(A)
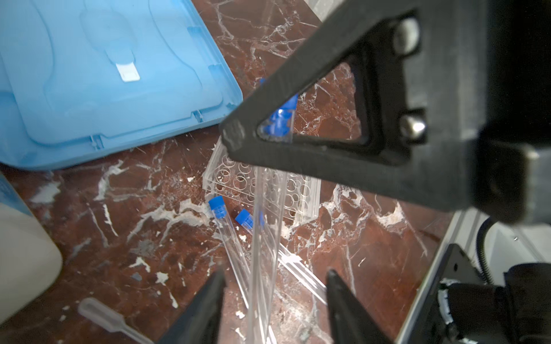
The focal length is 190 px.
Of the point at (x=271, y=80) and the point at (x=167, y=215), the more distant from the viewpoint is the point at (x=167, y=215).
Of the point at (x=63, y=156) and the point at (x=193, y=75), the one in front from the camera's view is the point at (x=63, y=156).
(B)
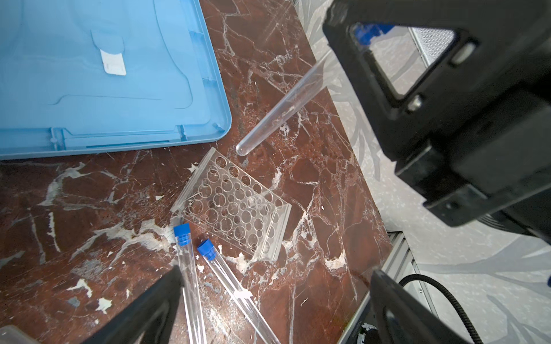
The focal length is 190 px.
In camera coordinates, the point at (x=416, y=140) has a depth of 3.5 inches.
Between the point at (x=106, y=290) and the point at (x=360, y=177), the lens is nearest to the point at (x=106, y=290).
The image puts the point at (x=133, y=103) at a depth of 8.5 inches.
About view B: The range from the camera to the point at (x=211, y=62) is 11.6 inches.
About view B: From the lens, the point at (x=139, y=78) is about 9.0 inches away.
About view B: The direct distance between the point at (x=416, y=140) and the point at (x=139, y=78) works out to 11.0 inches.
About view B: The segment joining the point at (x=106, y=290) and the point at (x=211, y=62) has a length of 11.3 inches.
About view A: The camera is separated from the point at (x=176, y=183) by 8.5 inches.
